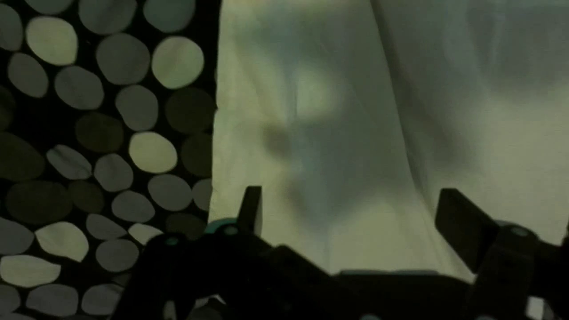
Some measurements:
the spot at pixel 246,170 depth (from camera): 33 cm.
the spot at pixel 523,187-the spot at pixel 485,62 closer to camera: The spot at pixel 485,62.
measured depth of the spot at pixel 172,126: 31 cm.
distance camera to the spot at pixel 26,271: 36 cm.
